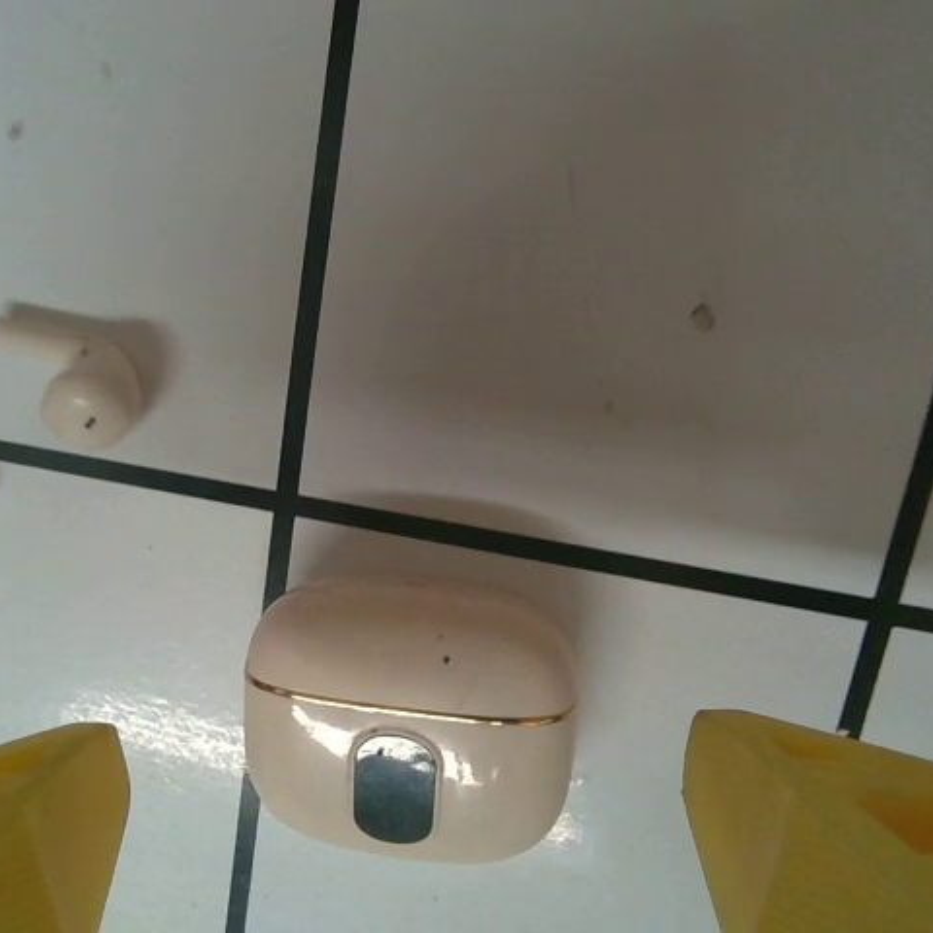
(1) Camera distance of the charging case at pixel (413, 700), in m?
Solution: about 0.115 metres
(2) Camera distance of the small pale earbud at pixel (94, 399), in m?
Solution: about 0.126 metres
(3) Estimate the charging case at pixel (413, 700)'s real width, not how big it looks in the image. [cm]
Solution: about 5.2 centimetres
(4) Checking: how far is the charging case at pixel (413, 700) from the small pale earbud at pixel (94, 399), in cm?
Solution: about 7.1 centimetres
